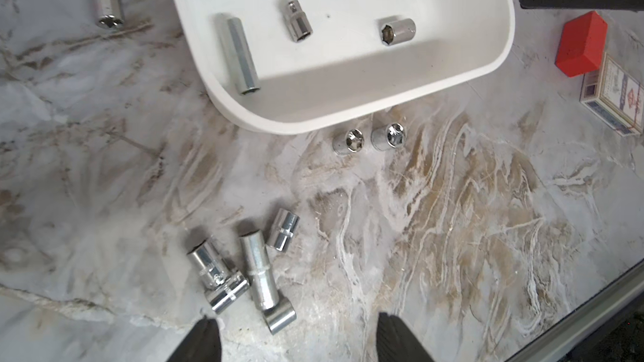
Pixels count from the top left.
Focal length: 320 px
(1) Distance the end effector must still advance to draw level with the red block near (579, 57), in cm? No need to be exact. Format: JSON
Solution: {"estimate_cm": 28}
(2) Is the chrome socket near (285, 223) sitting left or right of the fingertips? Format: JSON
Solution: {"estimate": "left"}
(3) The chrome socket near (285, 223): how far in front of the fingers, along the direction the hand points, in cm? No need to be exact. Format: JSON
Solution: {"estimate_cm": 11}
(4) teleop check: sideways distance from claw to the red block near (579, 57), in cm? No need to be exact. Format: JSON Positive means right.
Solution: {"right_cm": 30}
